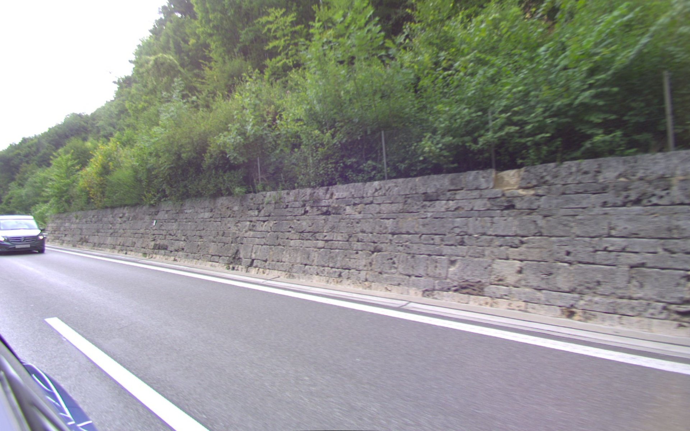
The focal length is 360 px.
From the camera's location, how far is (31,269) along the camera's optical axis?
12308mm

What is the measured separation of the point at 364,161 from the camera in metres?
8.69

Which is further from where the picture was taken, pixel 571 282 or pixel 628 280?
pixel 571 282

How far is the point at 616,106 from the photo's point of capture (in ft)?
18.0

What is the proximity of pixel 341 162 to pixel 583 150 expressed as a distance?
16.5 ft

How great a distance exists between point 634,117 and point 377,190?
177 inches

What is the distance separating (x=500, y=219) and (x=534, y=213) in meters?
0.51

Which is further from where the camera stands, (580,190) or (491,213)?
(491,213)

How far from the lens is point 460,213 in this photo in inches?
253

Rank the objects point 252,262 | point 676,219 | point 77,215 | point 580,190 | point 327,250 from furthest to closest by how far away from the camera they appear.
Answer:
point 77,215 > point 252,262 > point 327,250 > point 580,190 > point 676,219

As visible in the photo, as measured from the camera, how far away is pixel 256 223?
10.4 metres

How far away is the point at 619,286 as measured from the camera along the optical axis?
15.3 feet

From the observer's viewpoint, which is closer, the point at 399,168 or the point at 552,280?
the point at 552,280

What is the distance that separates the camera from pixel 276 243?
950cm

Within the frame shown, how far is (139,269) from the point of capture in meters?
11.6

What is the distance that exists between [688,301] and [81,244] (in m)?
26.2

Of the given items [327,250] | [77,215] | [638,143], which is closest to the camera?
[638,143]

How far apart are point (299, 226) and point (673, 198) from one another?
6.96 m

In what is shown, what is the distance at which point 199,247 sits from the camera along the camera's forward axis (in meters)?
12.1

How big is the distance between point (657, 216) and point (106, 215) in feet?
74.5

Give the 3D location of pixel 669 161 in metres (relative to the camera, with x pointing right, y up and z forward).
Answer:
(4.36, 0.68, 4.74)

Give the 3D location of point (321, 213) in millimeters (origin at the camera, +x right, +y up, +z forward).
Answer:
(-454, 30, 8773)

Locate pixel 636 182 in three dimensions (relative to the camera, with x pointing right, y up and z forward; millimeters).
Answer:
(4079, 423, 4921)
